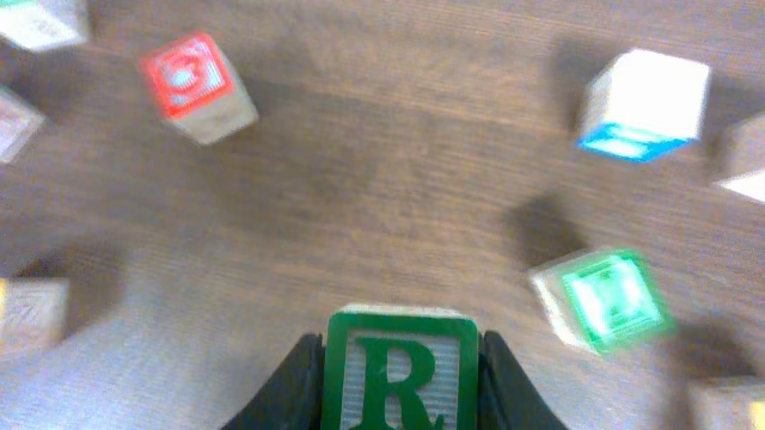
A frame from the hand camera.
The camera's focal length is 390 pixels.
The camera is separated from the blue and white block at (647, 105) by 15.4 cm.
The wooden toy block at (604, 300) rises 3.2 cm from the table.
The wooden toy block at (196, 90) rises 3.1 cm from the table.
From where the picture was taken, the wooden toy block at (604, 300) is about 14.3 cm away.
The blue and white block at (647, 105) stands 3.2 cm high.
